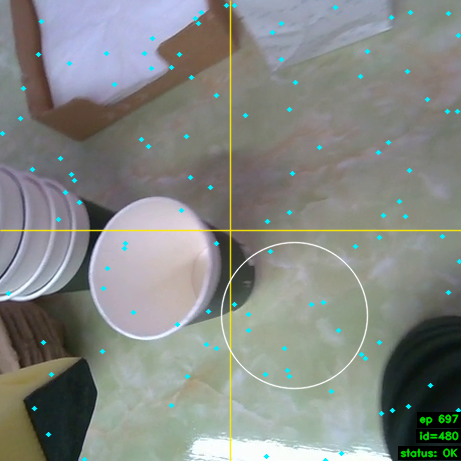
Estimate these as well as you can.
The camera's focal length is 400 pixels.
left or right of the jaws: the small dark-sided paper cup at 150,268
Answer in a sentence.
Relative to the gripper, the small dark-sided paper cup at 150,268 is on the left.
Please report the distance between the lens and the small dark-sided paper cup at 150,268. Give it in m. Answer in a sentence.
In camera coordinates, the small dark-sided paper cup at 150,268 has a depth of 0.300 m.
